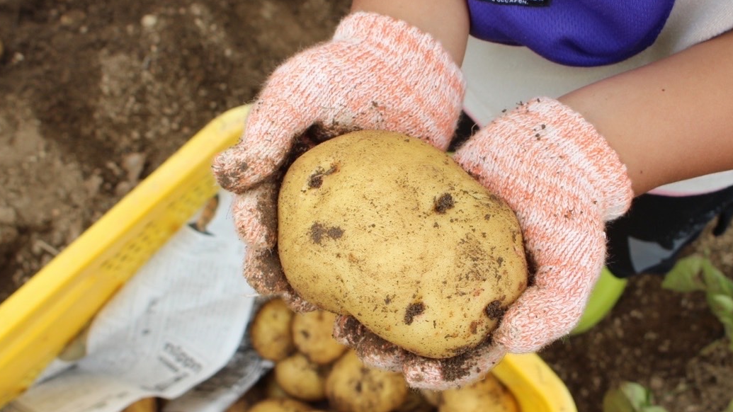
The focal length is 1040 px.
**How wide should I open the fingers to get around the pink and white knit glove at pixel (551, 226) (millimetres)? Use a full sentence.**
To grasp the pink and white knit glove at pixel (551, 226), the gripper must open about 86 millimetres.

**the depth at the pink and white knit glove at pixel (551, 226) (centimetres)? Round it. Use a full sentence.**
The pink and white knit glove at pixel (551, 226) sits 49 centimetres from the camera.

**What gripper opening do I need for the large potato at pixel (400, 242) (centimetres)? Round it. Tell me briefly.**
The large potato at pixel (400, 242) is roughly 8 centimetres across.

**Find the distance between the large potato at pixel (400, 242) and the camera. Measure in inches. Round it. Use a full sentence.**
In camera coordinates, the large potato at pixel (400, 242) has a depth of 19 inches.

